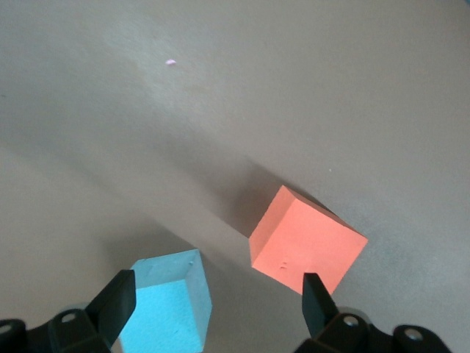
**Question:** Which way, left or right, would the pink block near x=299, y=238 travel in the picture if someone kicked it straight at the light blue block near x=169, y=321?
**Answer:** left

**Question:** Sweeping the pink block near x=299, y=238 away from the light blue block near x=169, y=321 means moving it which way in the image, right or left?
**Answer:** right

